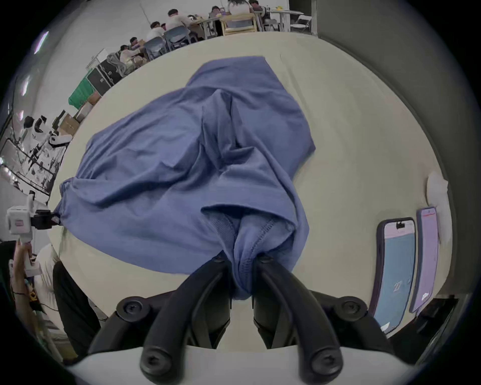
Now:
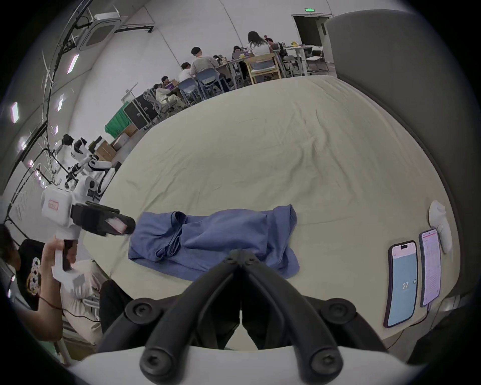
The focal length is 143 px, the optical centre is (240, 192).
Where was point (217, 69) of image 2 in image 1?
[188, 27]
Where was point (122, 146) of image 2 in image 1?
[85, 116]
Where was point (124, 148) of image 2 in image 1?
[87, 118]
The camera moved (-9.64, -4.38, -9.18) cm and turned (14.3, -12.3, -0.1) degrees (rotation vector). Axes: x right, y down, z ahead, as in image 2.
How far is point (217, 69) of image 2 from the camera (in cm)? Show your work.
Same point in image 1: (188, 27)
Lens distortion: too large to triangulate
Depth ~ 229.0 cm
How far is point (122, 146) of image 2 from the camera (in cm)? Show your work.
Same point in image 1: (85, 116)
Lens distortion: too large to triangulate
Depth ~ 529.9 cm
